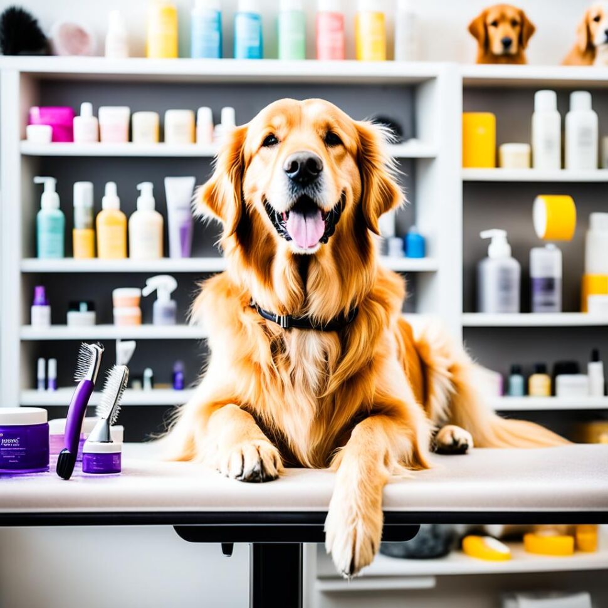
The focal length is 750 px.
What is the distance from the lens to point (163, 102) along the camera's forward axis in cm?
270

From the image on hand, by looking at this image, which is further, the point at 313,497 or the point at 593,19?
the point at 593,19

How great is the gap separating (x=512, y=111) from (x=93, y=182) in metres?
1.55

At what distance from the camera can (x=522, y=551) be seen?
230 centimetres

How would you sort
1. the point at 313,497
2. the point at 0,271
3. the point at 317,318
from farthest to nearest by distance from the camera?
the point at 0,271, the point at 317,318, the point at 313,497

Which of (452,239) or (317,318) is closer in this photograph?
(317,318)

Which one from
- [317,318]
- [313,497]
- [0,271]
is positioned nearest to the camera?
[313,497]

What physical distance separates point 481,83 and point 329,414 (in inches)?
73.7

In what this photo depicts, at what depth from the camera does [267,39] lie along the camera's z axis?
2.65 metres

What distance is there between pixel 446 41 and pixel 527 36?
29 cm

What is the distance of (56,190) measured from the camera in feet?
8.69

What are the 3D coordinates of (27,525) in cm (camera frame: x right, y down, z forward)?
(-33, 26, 90)

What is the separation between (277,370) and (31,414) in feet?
1.19

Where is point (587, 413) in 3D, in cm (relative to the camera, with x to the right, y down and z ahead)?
(102, 39, 272)

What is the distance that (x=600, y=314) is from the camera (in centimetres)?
262

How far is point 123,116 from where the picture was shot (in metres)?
2.48

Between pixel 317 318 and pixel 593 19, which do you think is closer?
pixel 317 318

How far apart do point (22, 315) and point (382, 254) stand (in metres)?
1.22

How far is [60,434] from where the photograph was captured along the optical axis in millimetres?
1195

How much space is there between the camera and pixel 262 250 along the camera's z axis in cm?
128

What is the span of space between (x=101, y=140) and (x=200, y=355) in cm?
80

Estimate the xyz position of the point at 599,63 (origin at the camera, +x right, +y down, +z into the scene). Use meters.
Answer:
(1.03, -0.84, 2.64)

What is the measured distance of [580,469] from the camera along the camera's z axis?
3.51 feet
